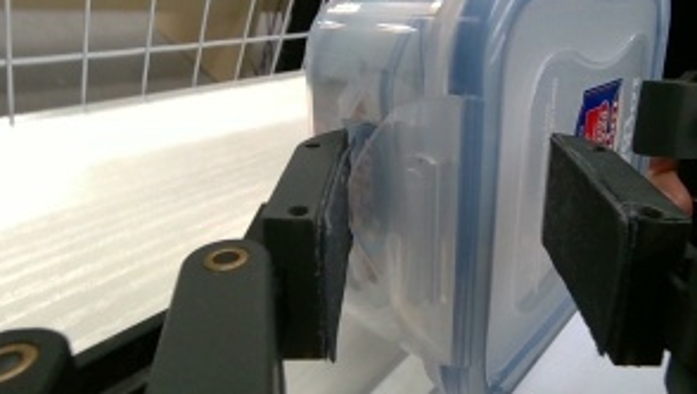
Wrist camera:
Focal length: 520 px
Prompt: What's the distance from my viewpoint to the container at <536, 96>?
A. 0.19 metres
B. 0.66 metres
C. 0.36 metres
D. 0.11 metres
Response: D

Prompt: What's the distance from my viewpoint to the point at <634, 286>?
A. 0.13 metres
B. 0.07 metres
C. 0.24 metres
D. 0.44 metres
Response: B

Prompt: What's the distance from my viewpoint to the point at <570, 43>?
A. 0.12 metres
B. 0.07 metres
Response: A

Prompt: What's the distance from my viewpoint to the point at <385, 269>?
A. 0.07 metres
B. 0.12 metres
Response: B

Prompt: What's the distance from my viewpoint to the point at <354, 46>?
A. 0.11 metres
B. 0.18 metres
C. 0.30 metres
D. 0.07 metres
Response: A

